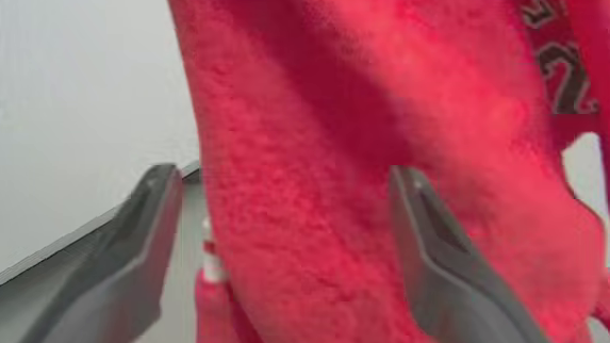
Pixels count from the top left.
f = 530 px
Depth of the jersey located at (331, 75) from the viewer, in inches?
5.2
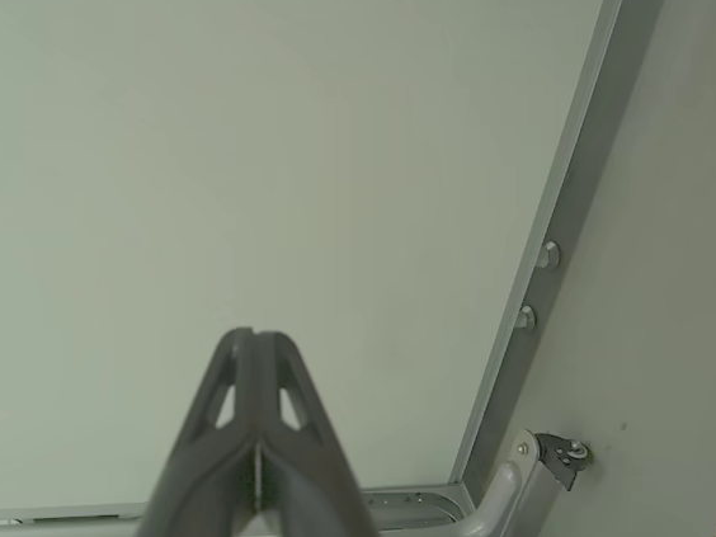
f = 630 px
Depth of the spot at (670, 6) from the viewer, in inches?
27.3
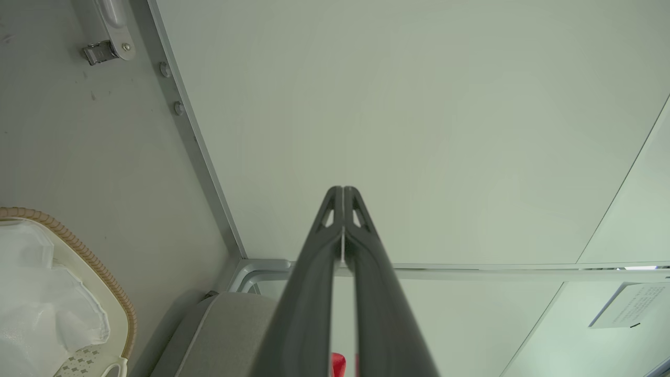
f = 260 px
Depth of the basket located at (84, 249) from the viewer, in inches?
12.3
